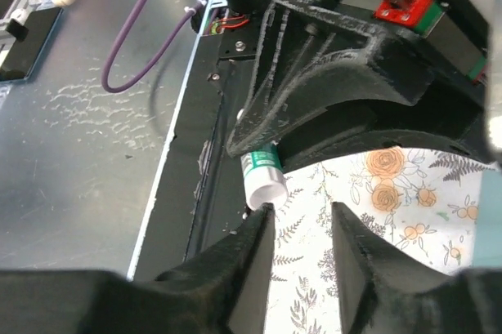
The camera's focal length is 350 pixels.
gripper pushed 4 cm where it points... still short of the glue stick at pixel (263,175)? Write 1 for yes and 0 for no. 0
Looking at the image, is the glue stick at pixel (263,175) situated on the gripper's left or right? left
